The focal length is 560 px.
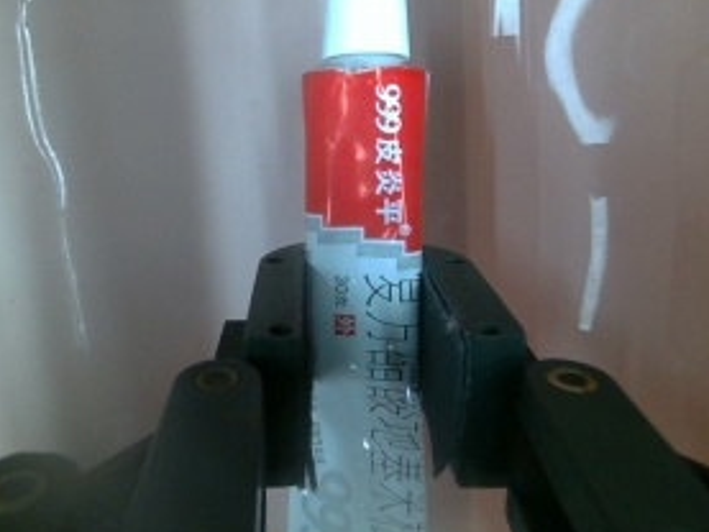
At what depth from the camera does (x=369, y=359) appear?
0.09 metres

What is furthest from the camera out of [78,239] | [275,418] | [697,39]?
[697,39]

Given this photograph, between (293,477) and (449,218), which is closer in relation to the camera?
(293,477)

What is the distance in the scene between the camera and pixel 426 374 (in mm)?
93

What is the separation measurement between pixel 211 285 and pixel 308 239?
0.192ft

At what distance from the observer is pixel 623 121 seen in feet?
0.53

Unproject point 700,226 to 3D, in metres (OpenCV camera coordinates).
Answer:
(0.101, -0.012, 0.170)

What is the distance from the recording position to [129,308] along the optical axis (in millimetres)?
144

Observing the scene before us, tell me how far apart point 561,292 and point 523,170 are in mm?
38

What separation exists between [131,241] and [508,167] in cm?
10.5

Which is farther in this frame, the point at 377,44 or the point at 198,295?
the point at 198,295

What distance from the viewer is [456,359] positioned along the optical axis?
7.9 centimetres

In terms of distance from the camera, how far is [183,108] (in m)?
0.13

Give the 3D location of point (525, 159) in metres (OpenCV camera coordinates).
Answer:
(0.048, -0.030, 0.161)

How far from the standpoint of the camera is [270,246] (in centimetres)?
14.5

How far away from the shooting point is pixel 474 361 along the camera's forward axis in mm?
77

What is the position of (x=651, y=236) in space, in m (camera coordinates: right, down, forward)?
(0.086, -0.009, 0.168)

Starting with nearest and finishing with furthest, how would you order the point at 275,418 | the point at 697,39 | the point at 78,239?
the point at 275,418, the point at 78,239, the point at 697,39

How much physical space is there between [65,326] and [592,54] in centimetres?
16.2

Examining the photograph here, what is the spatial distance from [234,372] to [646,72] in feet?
0.49

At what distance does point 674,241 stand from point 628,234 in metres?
0.01

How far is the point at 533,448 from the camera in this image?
0.07 metres
